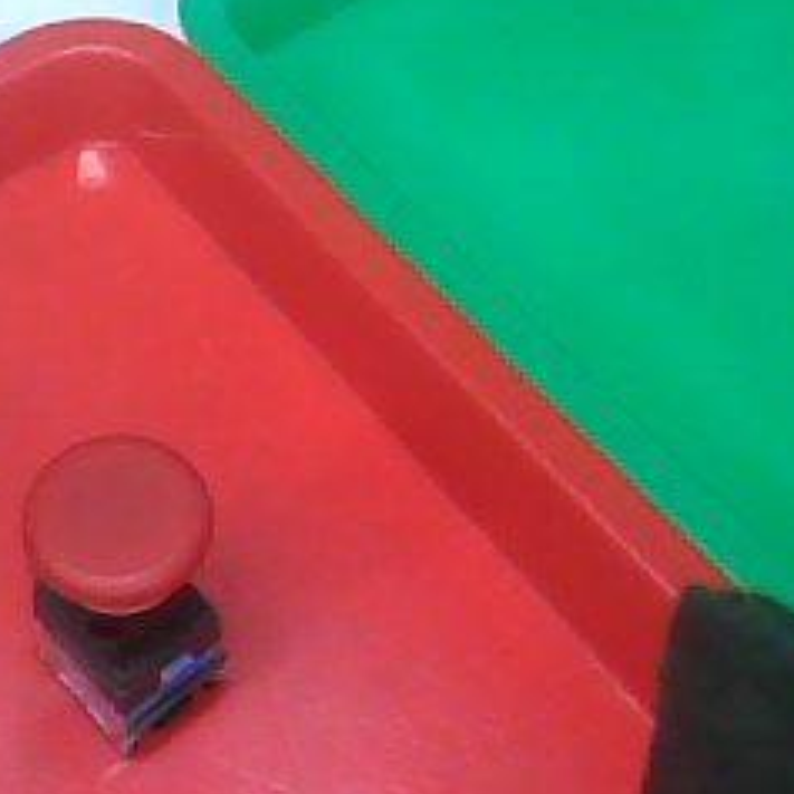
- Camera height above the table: 35.7 cm
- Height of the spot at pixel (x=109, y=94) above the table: 1.9 cm
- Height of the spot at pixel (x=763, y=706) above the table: 26.7 cm
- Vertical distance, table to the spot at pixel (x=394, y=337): 2.6 cm
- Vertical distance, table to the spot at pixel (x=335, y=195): 3.0 cm
